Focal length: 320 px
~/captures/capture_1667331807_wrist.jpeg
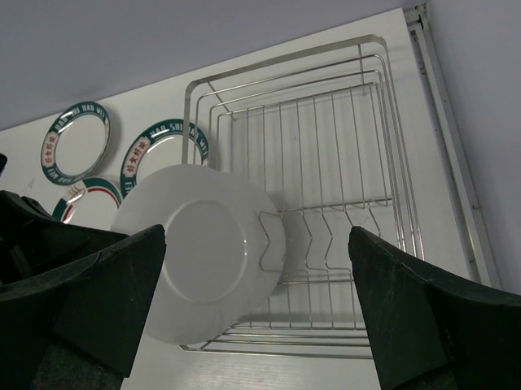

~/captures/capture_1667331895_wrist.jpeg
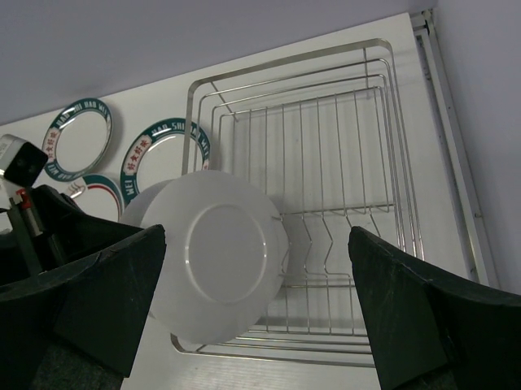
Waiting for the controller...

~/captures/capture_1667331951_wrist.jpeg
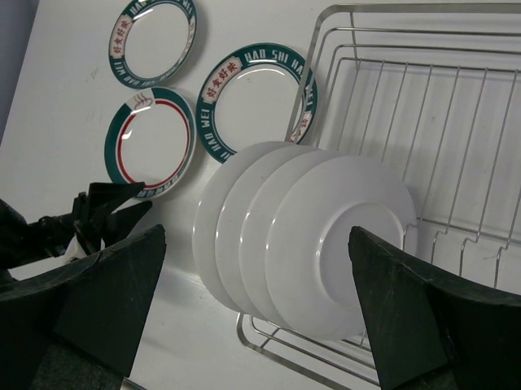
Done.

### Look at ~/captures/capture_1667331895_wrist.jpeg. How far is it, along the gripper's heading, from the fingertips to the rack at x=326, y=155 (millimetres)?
around 293 mm

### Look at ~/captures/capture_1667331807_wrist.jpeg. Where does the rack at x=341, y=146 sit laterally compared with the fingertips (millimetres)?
right by 122 mm

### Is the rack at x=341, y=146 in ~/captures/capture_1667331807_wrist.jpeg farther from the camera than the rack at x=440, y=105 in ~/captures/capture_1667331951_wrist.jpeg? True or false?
true

